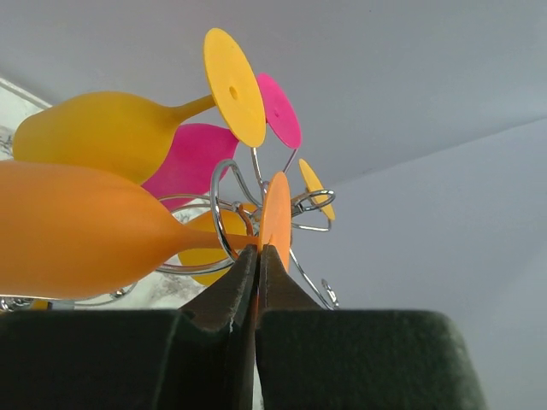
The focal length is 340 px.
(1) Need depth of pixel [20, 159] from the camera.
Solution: 9.3in
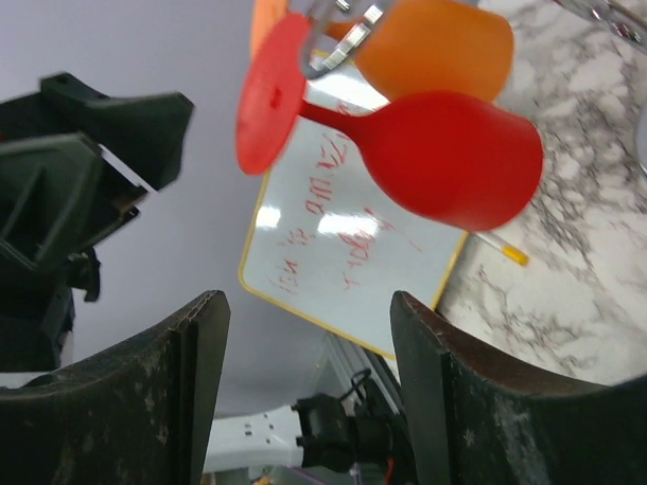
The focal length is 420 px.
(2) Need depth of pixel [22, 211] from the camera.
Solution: 8.0in
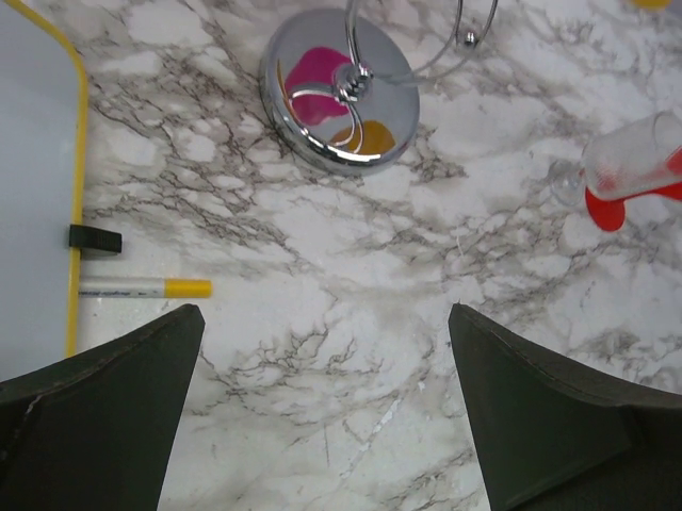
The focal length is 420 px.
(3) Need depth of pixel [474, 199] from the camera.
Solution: 16.5in
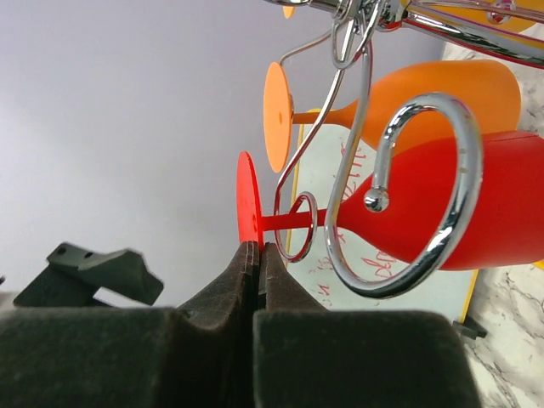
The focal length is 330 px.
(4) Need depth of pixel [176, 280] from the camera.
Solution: 27.0in
